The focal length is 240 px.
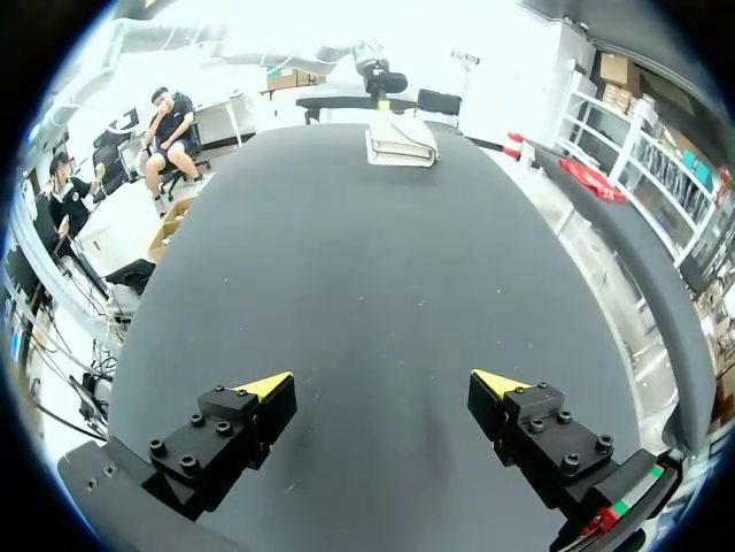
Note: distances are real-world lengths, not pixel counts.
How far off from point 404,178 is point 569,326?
1.200 feet

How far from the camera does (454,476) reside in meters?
0.15

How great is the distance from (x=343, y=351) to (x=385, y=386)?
4.9cm

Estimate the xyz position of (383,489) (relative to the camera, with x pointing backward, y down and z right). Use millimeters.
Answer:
(-140, 158, 1)

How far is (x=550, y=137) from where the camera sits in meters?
2.45

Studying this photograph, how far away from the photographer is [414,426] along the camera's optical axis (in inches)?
6.89

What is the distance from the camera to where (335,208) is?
0.34 m

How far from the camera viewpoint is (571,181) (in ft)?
2.36

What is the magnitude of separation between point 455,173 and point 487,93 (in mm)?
3111

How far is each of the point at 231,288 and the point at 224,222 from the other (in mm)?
138

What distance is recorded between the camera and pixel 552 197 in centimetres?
229.9

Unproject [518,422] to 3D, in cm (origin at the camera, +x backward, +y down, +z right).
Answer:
(-6.1, 4.5, 4.5)

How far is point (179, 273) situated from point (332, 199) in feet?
0.82

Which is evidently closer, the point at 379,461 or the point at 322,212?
the point at 379,461

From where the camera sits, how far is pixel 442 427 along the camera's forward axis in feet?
0.58

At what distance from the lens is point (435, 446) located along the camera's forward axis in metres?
0.16

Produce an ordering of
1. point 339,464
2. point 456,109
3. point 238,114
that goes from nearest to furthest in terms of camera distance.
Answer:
point 339,464 → point 456,109 → point 238,114

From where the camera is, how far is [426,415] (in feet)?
0.59

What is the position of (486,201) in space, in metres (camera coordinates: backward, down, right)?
(-0.406, -0.156, 0.197)

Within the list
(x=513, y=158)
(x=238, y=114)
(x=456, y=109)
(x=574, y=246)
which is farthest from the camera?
(x=513, y=158)

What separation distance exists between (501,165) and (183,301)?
3395 mm

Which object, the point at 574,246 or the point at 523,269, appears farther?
the point at 574,246

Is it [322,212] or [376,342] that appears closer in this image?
[376,342]
